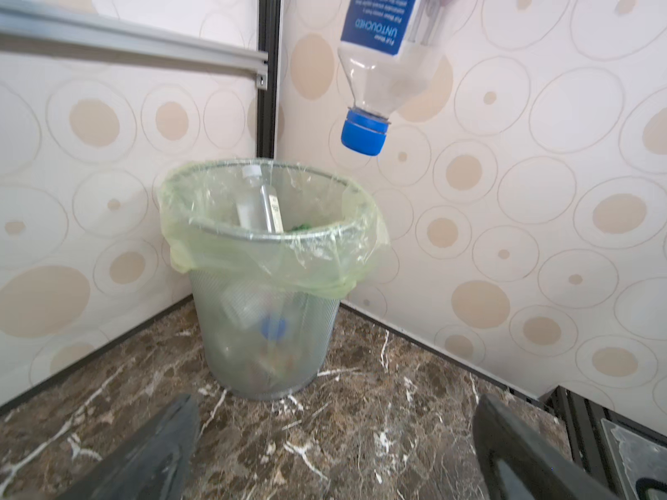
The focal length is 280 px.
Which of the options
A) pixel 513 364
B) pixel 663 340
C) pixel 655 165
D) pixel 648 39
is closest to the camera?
pixel 648 39

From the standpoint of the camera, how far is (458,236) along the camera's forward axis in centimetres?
53.4

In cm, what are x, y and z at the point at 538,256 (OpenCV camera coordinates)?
(35.4, 1.1, 48.1)

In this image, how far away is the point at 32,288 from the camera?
39.1 cm

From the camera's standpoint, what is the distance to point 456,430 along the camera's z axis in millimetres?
436

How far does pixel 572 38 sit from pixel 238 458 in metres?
0.682

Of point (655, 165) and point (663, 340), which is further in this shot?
point (663, 340)

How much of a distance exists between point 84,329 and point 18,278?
0.127 metres

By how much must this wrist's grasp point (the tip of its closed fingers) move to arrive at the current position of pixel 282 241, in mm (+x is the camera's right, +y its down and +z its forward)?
(-49, -58, 177)

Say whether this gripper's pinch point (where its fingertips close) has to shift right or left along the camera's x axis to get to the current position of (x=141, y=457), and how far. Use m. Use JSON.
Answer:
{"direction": "left", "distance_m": 0.046}

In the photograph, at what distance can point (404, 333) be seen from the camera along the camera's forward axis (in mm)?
673

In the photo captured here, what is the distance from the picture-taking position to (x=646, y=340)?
0.448m

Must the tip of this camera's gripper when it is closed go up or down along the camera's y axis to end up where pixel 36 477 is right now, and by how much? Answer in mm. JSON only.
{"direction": "down", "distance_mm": 190}

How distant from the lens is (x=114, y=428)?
1.218 ft

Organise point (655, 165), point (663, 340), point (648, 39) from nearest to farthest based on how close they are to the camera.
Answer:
point (648, 39)
point (655, 165)
point (663, 340)

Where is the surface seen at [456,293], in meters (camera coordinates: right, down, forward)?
(0.254, 0.084, 0.576)

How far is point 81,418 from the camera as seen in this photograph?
376mm

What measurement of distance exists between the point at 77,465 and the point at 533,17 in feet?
2.603

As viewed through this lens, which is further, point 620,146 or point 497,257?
point 497,257

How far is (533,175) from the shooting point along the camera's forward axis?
17.50 inches

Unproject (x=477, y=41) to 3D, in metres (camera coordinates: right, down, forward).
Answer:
(0.218, -0.295, 0.420)

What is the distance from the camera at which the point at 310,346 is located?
0.403m

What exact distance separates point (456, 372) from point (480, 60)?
49.8 centimetres

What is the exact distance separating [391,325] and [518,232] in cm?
33.5

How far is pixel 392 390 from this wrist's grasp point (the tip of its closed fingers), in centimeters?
43.2

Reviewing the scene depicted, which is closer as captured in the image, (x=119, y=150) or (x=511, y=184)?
(x=119, y=150)

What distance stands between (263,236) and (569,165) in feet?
1.515
